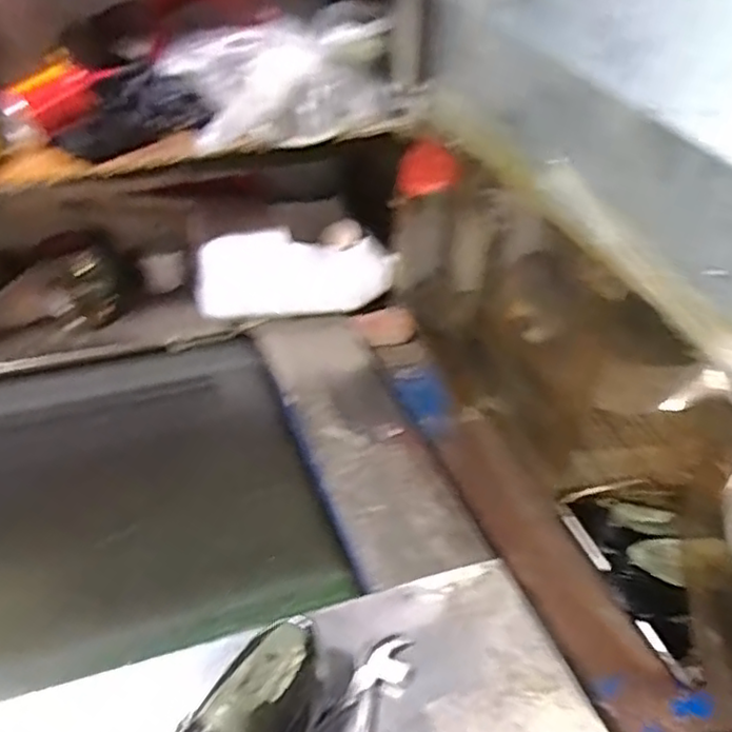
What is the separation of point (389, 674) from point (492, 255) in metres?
0.479

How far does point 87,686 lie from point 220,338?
0.524 metres

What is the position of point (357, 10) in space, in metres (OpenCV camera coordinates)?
(-0.010, -0.434, 0.896)

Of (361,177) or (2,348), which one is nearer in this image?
(2,348)

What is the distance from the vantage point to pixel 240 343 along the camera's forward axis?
1019 millimetres

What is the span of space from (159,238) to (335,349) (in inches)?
13.47

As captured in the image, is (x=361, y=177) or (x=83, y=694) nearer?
(x=83, y=694)

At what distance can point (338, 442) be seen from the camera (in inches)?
33.06

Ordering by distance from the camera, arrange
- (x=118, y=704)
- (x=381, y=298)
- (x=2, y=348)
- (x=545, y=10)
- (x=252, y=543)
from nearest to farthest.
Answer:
(x=118, y=704), (x=545, y=10), (x=252, y=543), (x=2, y=348), (x=381, y=298)

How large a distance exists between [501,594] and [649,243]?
0.352 meters

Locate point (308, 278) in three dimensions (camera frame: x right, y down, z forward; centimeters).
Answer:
(-8.2, -12.4, 102.9)

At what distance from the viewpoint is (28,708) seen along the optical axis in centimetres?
58.4

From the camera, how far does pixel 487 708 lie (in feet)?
1.974

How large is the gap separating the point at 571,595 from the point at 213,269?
2.010ft

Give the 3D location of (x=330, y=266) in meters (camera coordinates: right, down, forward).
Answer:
(-0.050, -0.139, 1.024)

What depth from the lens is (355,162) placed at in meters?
1.166

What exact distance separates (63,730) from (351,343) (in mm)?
630

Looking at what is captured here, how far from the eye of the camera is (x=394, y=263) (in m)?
1.062

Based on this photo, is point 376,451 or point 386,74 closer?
point 376,451

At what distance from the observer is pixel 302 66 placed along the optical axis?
2.772 ft

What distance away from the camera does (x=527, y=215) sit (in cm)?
78.0

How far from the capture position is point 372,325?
1.087 meters

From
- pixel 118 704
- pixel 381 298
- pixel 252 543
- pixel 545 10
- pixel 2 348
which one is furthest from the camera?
pixel 381 298
